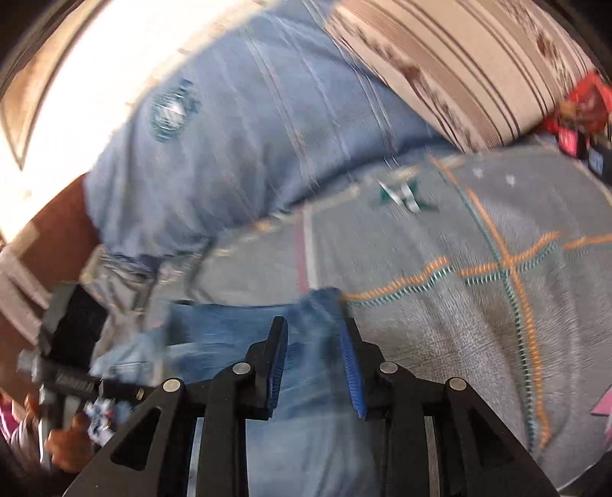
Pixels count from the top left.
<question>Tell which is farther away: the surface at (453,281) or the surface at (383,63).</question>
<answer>The surface at (383,63)</answer>
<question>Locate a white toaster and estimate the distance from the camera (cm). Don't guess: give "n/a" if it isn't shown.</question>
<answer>n/a</answer>
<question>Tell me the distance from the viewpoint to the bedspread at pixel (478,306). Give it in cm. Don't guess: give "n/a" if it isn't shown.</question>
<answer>12.0 centimeters</answer>
